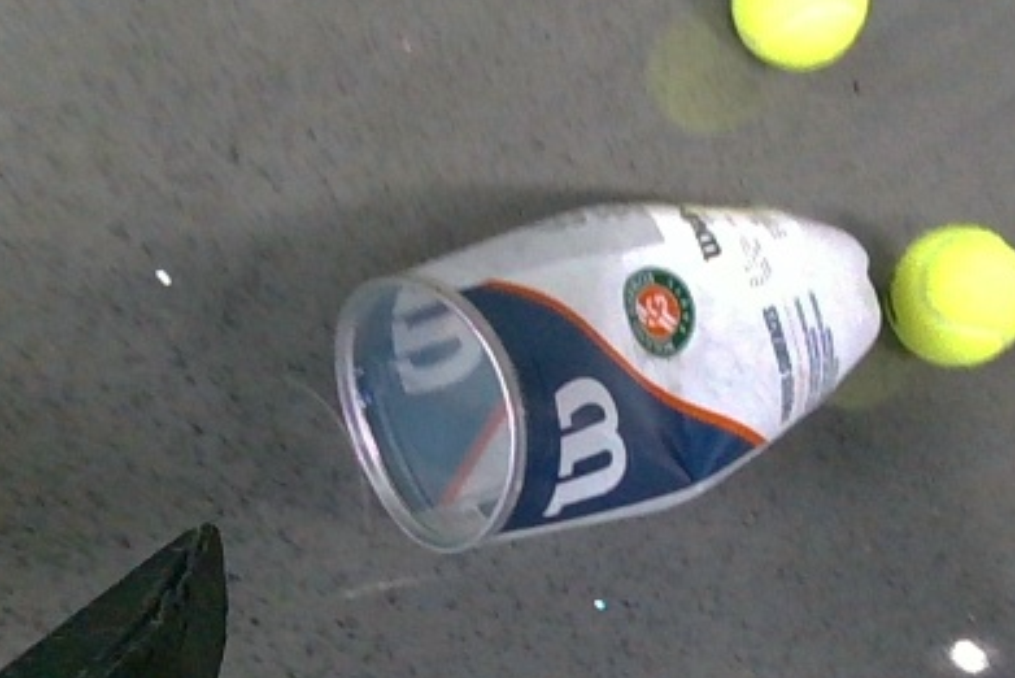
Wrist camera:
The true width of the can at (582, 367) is nine centimetres.
